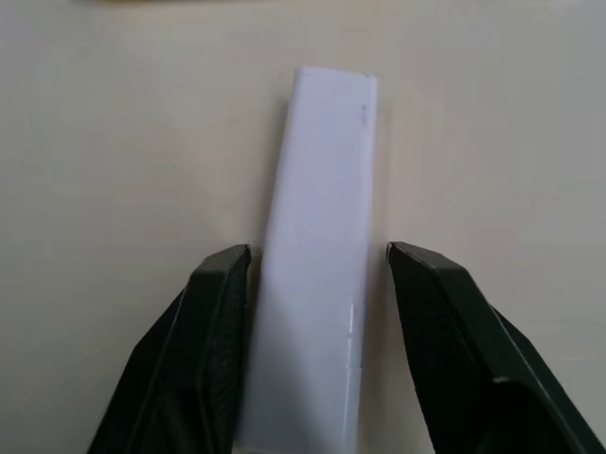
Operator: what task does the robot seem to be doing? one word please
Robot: grasping
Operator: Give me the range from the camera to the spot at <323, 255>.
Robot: 0.088m
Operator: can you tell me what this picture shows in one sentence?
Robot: a long, pale white or lavender box-like object lies on a light surface between two dark gripper fingers, with a blurry yellowish bit at the top edge.
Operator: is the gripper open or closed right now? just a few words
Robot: open, fingers apart
